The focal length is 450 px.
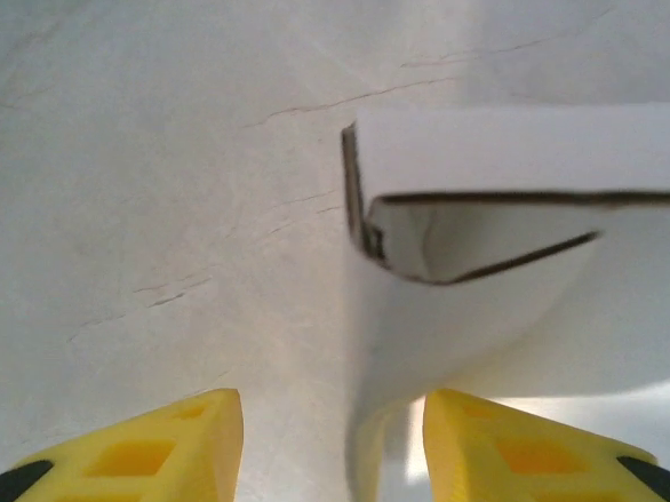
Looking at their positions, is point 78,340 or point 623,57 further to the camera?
point 623,57

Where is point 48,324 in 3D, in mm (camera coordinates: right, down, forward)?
(-76, 19, 117)

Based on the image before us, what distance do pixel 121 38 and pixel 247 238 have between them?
0.218 feet

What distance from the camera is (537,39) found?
156 millimetres

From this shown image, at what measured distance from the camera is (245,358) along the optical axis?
0.129 metres

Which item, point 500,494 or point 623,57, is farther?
point 623,57

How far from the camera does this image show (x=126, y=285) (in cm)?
12.2

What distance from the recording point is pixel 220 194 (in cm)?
12.9

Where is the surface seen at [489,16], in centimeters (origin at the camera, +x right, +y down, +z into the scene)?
(5.3, -8.0, 15.2)

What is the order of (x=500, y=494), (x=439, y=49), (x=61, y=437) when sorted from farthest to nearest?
(x=439, y=49), (x=61, y=437), (x=500, y=494)

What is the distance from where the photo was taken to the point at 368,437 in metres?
0.135

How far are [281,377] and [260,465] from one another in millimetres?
25

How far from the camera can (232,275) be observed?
0.422ft

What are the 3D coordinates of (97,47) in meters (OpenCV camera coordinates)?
(-0.066, -0.057, 0.122)

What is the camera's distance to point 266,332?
13.0cm

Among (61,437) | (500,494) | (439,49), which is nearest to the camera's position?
(500,494)

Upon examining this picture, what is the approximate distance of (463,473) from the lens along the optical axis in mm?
69

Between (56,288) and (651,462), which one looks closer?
(651,462)

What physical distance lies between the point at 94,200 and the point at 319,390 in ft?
0.273

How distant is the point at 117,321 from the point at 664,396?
0.186 metres

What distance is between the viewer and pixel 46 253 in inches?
4.63

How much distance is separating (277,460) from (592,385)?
0.350 ft
